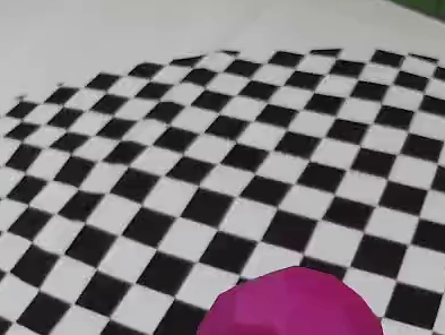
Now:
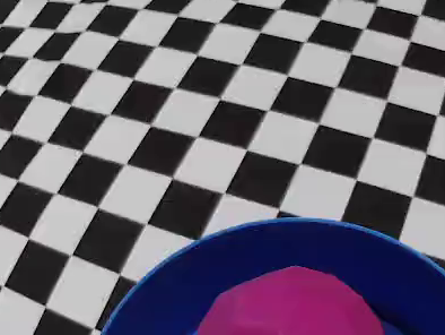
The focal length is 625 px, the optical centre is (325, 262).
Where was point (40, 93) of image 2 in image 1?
[66, 253]
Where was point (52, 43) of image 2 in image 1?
[76, 201]
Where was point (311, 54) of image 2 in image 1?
[325, 233]
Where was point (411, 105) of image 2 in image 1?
[419, 285]
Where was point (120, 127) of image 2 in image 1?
[145, 298]
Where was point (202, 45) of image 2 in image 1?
[222, 219]
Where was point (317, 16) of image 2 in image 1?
[331, 192]
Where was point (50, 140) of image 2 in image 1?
[77, 303]
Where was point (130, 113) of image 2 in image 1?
[154, 285]
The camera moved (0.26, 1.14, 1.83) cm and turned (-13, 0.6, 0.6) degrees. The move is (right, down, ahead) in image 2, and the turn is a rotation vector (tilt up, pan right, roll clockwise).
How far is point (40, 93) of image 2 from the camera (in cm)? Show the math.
Match in image 1: (66, 253)
Lens distortion: too large to triangulate
Depth ≈ 22.8 cm
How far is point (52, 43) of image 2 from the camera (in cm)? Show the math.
Match in image 1: (76, 201)
Lens distortion: too large to triangulate
Depth ≈ 24.3 cm
